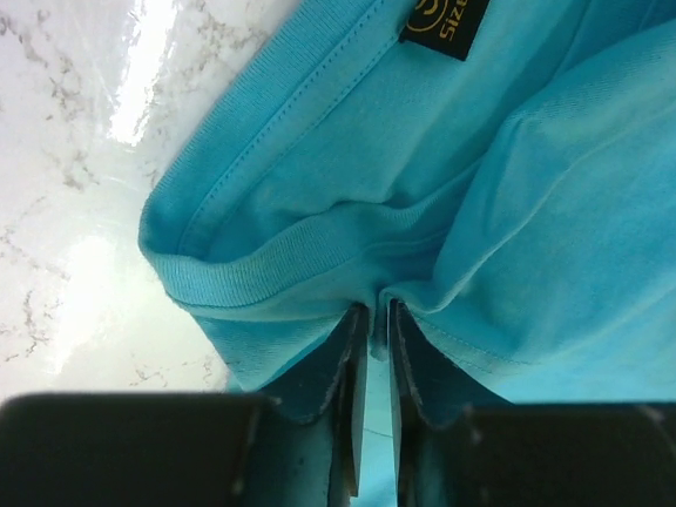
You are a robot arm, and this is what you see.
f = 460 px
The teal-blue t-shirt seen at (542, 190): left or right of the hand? That's right.
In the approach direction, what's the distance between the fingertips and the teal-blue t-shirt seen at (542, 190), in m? Approximately 0.019 metres.
